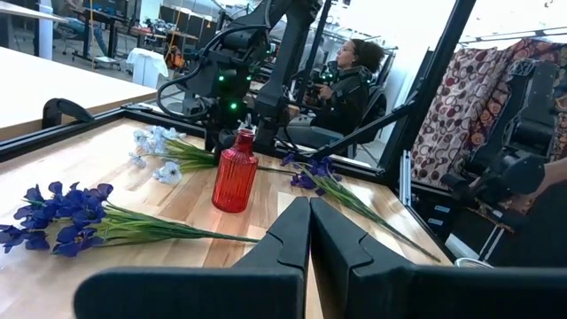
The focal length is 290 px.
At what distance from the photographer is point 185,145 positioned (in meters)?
0.589

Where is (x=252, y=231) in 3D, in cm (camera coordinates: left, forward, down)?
(4.9, 42.2, 10.3)

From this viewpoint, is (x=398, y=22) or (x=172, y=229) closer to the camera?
(x=172, y=229)

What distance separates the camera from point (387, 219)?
59.2 centimetres

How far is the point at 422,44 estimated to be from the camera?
13.202 feet

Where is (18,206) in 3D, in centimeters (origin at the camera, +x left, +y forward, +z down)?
(31.3, 33.3, 5.3)

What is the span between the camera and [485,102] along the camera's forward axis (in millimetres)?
2556

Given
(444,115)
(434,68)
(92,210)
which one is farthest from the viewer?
(444,115)

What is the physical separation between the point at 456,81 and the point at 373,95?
168.9 cm

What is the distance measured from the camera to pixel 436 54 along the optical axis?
0.686 meters

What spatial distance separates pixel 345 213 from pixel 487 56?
10.144 ft

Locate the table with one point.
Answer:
(292, 190)

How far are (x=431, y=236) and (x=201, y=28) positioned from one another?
17.185ft

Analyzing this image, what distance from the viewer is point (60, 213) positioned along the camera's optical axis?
295 mm

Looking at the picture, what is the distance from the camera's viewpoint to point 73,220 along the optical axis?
0.290 m

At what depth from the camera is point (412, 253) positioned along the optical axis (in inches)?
19.26

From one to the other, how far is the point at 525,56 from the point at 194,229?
2.941 m

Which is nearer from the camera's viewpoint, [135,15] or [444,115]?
[444,115]
